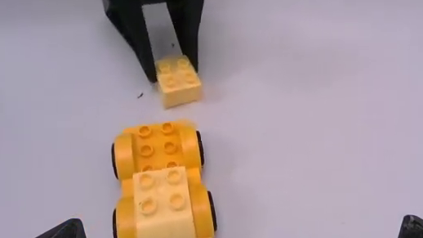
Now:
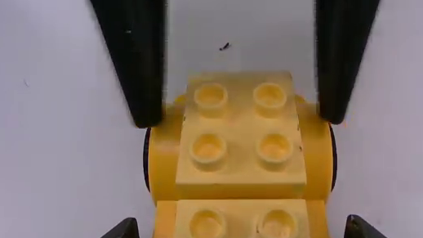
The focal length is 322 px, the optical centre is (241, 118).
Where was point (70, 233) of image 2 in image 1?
[76, 208]
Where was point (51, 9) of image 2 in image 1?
[23, 82]
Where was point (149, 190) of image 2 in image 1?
[117, 177]
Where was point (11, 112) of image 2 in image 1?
[19, 152]
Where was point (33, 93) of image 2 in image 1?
[30, 139]
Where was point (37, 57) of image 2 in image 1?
[24, 116]
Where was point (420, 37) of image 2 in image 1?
[255, 74]
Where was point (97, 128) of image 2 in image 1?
[76, 153]
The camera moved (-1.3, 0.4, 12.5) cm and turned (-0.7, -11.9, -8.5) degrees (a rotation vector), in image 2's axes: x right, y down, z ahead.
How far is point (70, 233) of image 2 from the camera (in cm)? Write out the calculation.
Match in image 1: (76, 208)
Lens distortion: small
With the camera's turn undone = (76, 208) rotated by (0.7, 11.9, 8.5) degrees = (144, 178)
Shift in x = 144 - 70 = 74 px
Pixels from centre = 144 - 241 = -97 px
Depth = (focal length × move right - pixels from centre × move ahead) / shift = (322 × (-1.3) - (-97) × 12.5) / 74 = (-418.6 - (-1212.5)) / 74 = 793.9 / 74 = 10.7 cm
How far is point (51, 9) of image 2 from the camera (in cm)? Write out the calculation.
Match in image 1: (23, 82)
Lens distortion: small
With the camera's turn undone = (23, 82) rotated by (0.7, 11.9, 8.5) degrees = (116, 58)
Shift in x = 116 - 51 = 65 px
Pixels from centre = 116 - 241 = -125 px
Depth = (focal length × move right - pixels from centre × move ahead) / shift = (322 × (-1.3) - (-125) × 12.5) / 65 = (-418.6 - (-1562.5)) / 65 = 1143.9 / 65 = 17.6 cm
